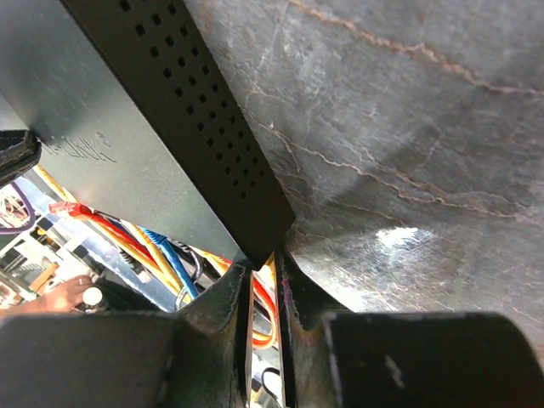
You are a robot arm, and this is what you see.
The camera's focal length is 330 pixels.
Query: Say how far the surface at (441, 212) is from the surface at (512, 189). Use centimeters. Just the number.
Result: 1.7
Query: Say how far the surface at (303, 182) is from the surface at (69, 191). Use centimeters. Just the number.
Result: 16.8
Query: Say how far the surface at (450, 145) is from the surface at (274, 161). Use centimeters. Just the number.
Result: 5.2
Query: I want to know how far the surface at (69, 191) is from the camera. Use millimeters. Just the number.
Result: 204
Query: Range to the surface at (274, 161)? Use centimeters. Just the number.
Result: 10.4
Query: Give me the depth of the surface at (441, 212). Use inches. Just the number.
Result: 3.2
